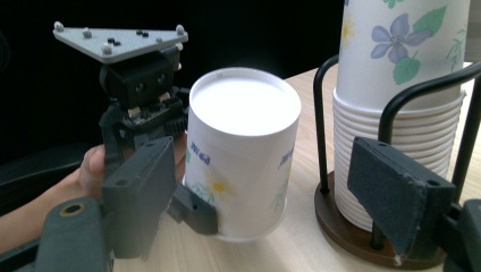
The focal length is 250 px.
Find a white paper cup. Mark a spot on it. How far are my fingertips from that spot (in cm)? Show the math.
Where the fingertips would meet: pixel (259, 150), depth ≈ 11.2 cm
White paper cup: pixel (244, 112), depth ≈ 11.7 cm
Forward = object depth - fingertip depth = 11.7 - 11.2 = 0.5 cm
Right of the fingertips ≈ -0.7 cm
Down from the fingertips ≈ -1.7 cm
Total distance = sqrt(forward^2 + right^2 + down^2) = sqrt(0.5^2 + (-0.7)^2 + (-1.7)^2) = 1.9 cm
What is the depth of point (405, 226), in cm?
6.9
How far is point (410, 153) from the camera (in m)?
0.144
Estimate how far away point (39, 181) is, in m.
0.349
